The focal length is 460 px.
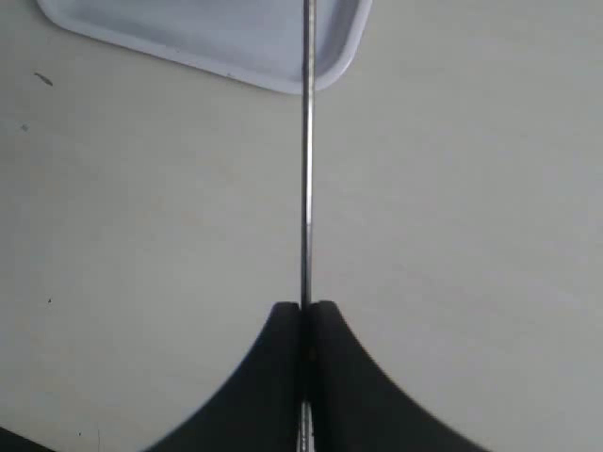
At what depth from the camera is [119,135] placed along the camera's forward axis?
10.90 inches

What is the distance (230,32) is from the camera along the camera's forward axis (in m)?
0.264

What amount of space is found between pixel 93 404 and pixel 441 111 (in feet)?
0.867

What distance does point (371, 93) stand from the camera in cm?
25.3

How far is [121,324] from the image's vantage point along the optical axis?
279 mm

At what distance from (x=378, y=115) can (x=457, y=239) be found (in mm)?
79

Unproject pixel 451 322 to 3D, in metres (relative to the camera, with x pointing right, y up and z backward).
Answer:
(0.081, -0.061, -0.249)

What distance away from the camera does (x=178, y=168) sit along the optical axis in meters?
0.271

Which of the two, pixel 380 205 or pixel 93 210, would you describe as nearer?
pixel 380 205

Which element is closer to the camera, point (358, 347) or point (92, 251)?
point (358, 347)

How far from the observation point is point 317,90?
10.11 inches

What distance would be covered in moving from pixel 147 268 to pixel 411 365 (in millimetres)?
160

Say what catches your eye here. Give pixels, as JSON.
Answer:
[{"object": "skewer", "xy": [307, 169]}]

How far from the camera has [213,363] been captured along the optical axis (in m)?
0.270

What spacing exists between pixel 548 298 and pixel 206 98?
0.214m

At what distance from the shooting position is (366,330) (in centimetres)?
25.6

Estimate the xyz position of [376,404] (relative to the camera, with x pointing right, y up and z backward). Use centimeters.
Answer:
(1.2, -3.1, -7.3)

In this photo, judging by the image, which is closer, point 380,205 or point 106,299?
point 380,205
